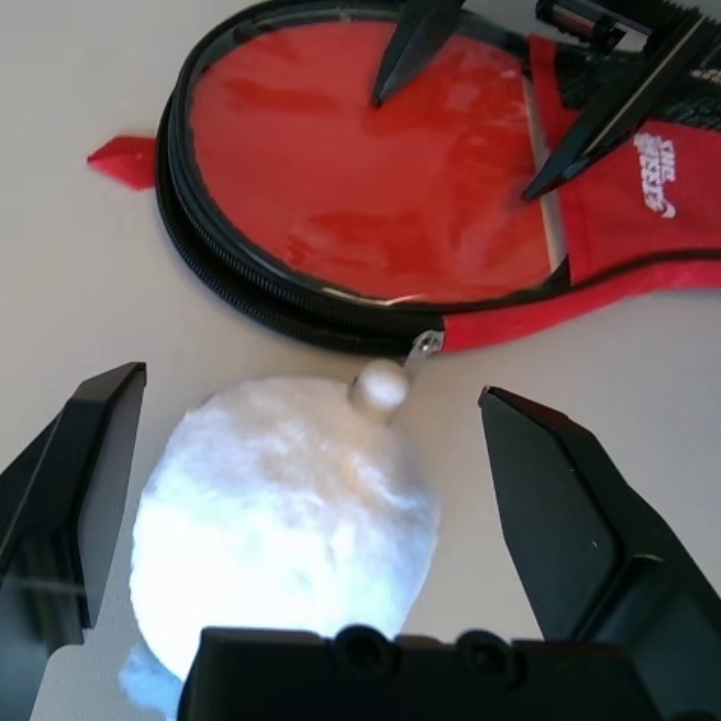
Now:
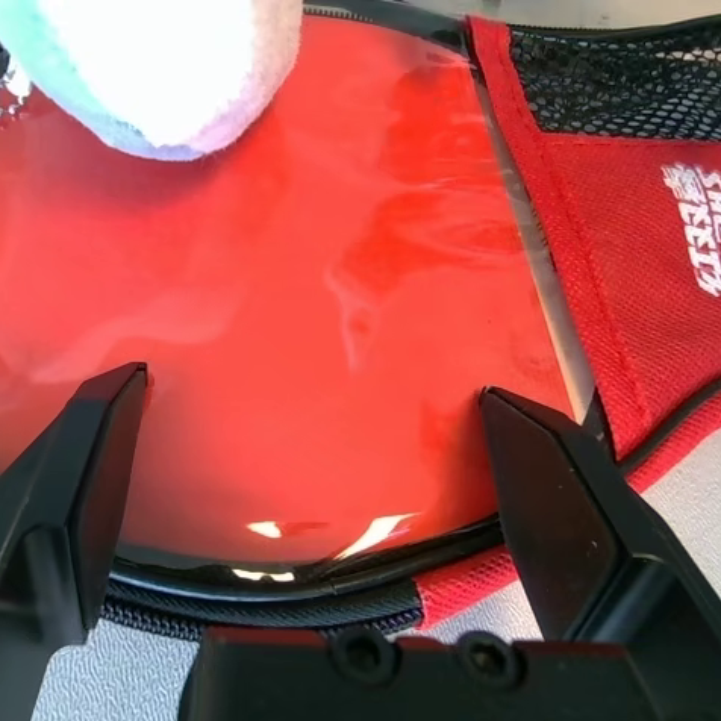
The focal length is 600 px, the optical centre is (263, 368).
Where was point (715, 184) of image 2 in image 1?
[667, 147]
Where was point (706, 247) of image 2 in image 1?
[654, 183]
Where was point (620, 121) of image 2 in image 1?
[615, 105]
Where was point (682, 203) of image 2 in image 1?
[642, 155]
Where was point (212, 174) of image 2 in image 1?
[349, 111]
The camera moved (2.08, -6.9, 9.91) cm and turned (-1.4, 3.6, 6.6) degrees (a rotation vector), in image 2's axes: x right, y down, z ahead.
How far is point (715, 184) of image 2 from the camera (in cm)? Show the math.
Match in image 1: (667, 147)
Lens distortion: small
With the camera's turn undone = (667, 147) rotated by (1.4, -3.6, -6.6) degrees = (590, 97)
Parallax in x = 590 − 715 = -125 px
Pixels from centre = 590 − 263 = 327 px
Depth = (focal length × move right − pixels from centre × move ahead) ÷ parallax = (600 × 2.08 − 327 × 9.91) ÷ (-125) = (1248 − 3240.57) ÷ (-125) = -1992.57 ÷ (-125) = 15.9 cm
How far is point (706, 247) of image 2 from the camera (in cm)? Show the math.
Match in image 1: (654, 183)
Lens distortion: small
With the camera's turn undone = (654, 183) rotated by (1.4, -3.6, -6.6) degrees = (582, 133)
Parallax in x = 582 − 706 = -124 px
Pixels from centre = 582 − 263 = 319 px
Depth = (focal length × move right − pixels from centre × move ahead) ÷ parallax = (600 × 2.08 − 319 × 9.91) ÷ (-124) = (1248 − 3161.29) ÷ (-124) = -1913.29 ÷ (-124) = 15.4 cm
